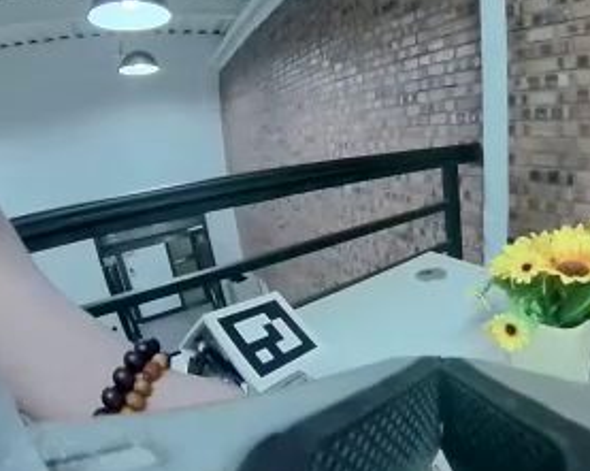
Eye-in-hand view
- the spot at (318,233) observed depth: 291.7cm
- distance camera to the spot at (461,395): 8.6cm
- the spot at (224,69) distance from lens: 493.1cm
- more distant of the spot at (367,333) / the spot at (437,165): the spot at (437,165)
